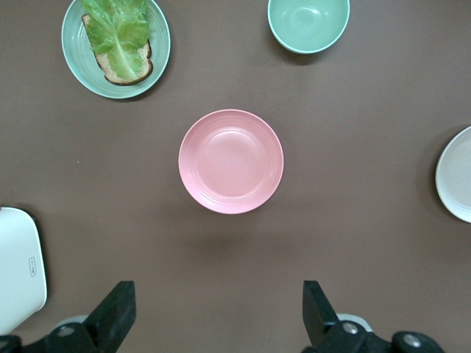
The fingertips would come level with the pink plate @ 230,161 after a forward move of 40.3 centimetres.
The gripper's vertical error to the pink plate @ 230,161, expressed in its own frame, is 6.3 centimetres up.
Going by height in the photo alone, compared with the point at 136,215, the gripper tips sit lower.
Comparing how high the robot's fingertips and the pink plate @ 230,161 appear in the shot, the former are lower.
